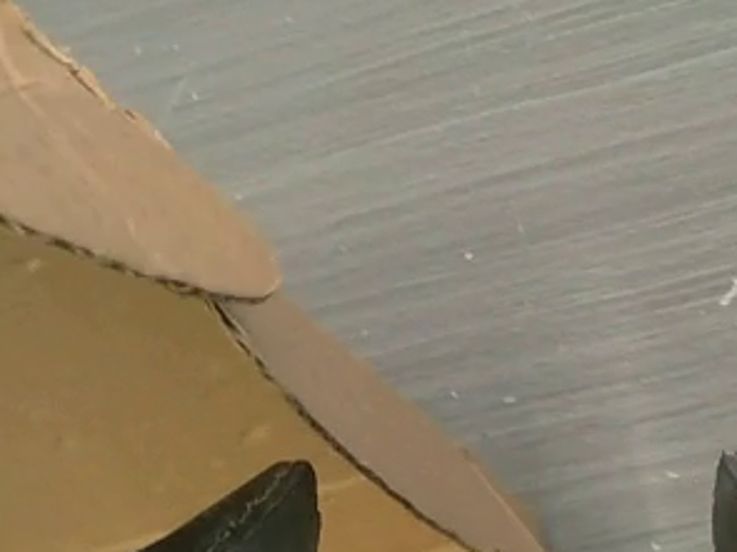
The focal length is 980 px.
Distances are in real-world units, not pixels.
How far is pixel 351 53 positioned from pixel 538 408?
199 mm

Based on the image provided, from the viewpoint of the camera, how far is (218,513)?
0.402 feet

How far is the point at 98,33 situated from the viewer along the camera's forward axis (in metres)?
0.52

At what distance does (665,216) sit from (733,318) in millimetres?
51

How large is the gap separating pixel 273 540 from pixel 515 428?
227 mm

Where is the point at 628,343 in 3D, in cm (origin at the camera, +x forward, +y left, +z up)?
(34.4, -9.3, -2.4)

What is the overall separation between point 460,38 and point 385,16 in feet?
0.14

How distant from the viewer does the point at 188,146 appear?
0.46 metres

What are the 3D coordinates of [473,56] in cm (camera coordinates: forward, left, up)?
(43.5, -4.7, 9.5)

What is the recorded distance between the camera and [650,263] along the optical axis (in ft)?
1.17

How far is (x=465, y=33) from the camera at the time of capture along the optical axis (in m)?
0.44

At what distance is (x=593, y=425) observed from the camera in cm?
33.4

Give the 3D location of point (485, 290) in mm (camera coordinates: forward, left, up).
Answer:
(375, -45, -6)

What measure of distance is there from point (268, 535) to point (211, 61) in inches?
15.41

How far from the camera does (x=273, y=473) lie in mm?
140

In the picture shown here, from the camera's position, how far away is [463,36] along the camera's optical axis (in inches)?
17.41

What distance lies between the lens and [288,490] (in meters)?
0.14

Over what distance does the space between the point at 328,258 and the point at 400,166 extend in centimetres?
5.0
